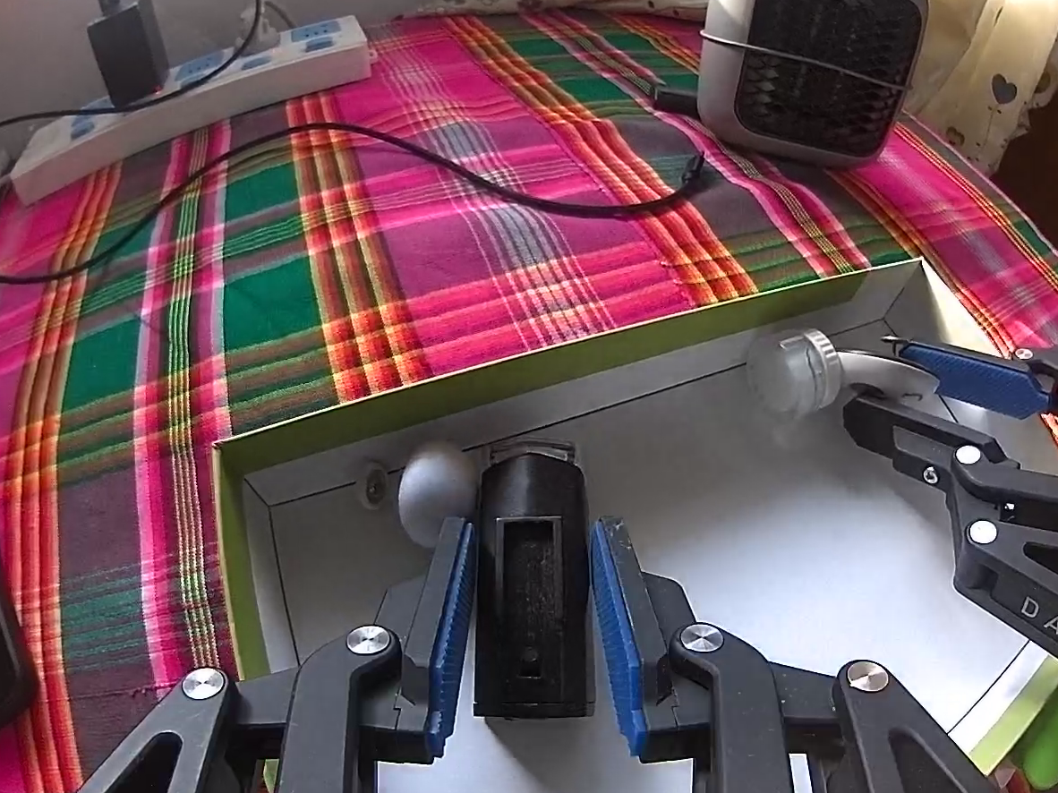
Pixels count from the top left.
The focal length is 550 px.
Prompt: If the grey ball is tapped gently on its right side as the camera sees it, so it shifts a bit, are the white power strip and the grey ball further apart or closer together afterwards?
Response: Closer together

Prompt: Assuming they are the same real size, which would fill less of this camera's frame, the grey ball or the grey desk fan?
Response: The grey desk fan

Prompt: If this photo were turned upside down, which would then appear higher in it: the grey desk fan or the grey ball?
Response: The grey ball

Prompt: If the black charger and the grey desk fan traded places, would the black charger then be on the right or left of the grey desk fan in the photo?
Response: Right

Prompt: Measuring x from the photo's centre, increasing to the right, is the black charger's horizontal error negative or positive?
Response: Negative

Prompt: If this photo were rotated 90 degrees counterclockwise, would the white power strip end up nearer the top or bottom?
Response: Bottom

